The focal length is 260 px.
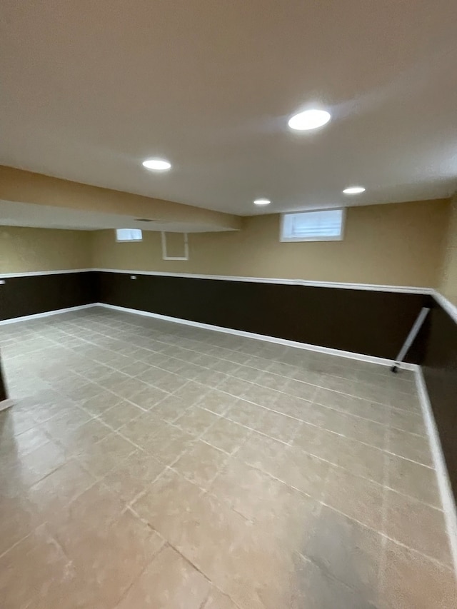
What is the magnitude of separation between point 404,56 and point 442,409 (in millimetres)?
2308

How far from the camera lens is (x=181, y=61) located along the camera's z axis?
71 cm

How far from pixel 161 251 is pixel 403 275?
13.9 ft

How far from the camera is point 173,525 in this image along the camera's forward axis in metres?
1.45

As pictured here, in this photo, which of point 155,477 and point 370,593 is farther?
point 155,477

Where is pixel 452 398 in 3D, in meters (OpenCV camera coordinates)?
(1.53, 0.64, 1.74)

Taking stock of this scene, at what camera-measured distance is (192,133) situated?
3.88 ft

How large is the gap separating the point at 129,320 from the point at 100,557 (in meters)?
4.52

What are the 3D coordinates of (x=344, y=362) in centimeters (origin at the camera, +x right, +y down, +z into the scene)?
(158, 79, 348)

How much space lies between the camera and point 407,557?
4.29 ft

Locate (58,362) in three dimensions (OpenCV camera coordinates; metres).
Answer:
(-2.33, 0.79, 3.51)

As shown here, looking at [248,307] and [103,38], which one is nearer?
[103,38]

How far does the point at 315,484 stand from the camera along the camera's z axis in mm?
1704

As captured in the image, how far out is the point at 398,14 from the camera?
22.0 inches

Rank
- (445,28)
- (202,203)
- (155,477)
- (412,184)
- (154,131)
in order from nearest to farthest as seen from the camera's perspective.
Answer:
(445,28)
(154,131)
(155,477)
(412,184)
(202,203)

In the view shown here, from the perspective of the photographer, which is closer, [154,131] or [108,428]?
[154,131]

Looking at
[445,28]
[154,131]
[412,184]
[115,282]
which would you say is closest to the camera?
[445,28]

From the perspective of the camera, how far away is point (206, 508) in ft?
5.06

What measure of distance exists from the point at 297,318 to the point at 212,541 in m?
3.04

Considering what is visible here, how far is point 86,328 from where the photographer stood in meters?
5.04

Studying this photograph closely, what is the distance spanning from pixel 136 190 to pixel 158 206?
1.42ft

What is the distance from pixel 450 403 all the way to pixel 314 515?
1.20 metres

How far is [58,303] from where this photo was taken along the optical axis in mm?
5949
